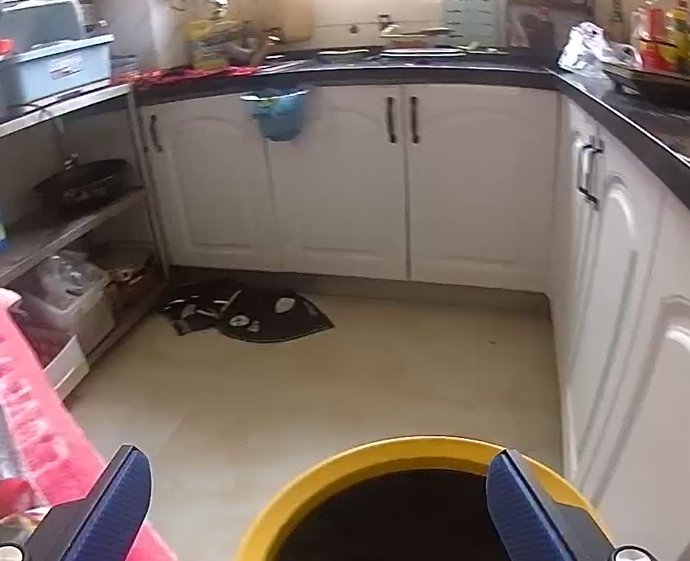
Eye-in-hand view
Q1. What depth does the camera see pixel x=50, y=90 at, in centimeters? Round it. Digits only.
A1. 119

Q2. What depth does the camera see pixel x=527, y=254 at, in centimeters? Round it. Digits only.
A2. 139

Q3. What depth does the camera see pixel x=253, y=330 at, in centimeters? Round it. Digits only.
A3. 151

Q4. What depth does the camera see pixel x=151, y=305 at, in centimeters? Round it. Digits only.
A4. 161

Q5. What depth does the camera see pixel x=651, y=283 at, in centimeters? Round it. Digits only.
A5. 49

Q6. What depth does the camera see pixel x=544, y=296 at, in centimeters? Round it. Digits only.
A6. 143

